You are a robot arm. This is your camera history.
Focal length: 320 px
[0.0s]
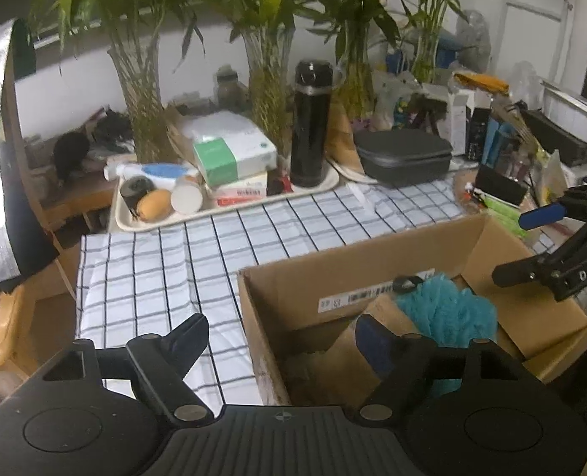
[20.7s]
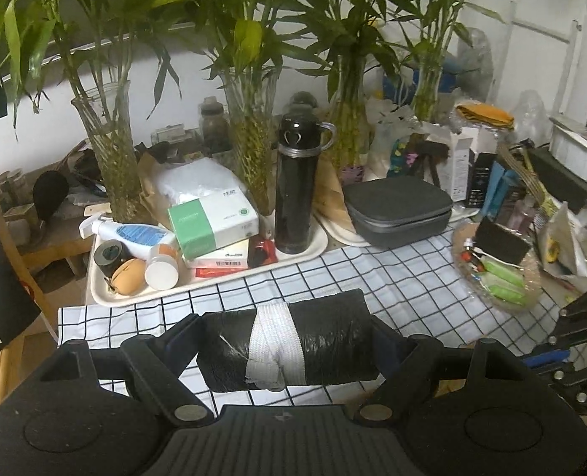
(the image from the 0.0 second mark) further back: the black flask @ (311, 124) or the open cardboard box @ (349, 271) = black flask
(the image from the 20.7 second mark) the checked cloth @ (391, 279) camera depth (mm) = 520
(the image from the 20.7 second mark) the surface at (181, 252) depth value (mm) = 509
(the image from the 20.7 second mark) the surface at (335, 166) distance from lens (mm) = 690
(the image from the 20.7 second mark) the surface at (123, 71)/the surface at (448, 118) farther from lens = surface at (448, 118)
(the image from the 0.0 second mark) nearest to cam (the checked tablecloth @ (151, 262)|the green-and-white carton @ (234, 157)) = checked tablecloth
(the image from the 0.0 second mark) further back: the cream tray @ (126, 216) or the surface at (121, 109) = surface at (121, 109)
